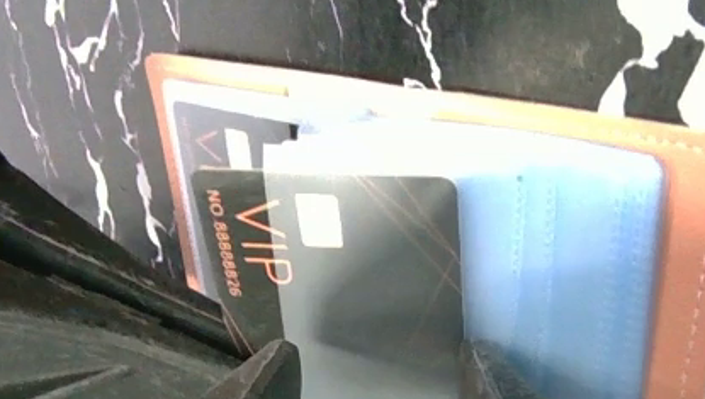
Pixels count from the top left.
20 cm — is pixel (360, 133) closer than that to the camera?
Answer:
yes
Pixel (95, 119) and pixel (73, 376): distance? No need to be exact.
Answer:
about 0.12 m
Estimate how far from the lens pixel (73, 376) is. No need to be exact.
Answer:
about 0.16 m
